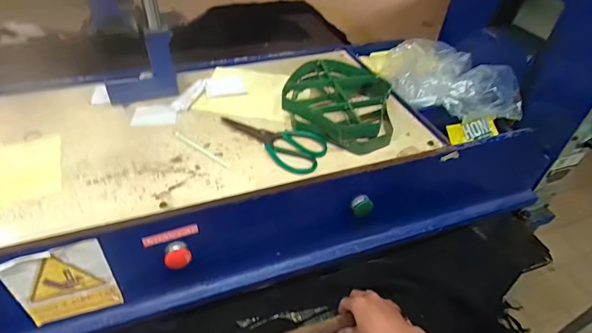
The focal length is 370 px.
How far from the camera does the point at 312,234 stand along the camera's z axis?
0.699 m

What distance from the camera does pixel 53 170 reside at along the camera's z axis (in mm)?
589

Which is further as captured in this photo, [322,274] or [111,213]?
[322,274]

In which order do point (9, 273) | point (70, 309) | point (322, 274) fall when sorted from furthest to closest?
point (322, 274) → point (70, 309) → point (9, 273)

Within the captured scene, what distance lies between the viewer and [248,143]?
67.4 centimetres

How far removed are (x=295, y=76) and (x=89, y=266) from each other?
1.679 feet

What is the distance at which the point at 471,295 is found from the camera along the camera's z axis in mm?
1736

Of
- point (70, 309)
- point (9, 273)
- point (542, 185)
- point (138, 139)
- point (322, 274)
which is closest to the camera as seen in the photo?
point (9, 273)

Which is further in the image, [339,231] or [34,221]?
[339,231]

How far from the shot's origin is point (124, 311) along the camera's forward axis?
611 millimetres

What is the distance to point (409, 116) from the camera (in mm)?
770

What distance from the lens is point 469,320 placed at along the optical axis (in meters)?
1.674

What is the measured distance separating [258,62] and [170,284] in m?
0.528

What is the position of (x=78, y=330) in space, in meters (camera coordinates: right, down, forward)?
(-0.354, 0.265, 0.588)

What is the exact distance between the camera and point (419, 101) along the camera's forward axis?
0.788m

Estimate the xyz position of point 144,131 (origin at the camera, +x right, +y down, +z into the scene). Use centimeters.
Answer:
(-28.3, -6.5, 67.9)

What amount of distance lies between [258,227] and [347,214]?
0.549 feet

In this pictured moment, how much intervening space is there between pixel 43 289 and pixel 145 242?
6.28 inches

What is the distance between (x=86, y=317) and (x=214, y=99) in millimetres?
463

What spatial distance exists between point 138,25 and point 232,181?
1.149 ft

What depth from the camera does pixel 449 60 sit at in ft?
2.918

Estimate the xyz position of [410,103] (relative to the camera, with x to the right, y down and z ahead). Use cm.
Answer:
(23.7, -13.2, 78.1)

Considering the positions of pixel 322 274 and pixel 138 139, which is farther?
pixel 322 274
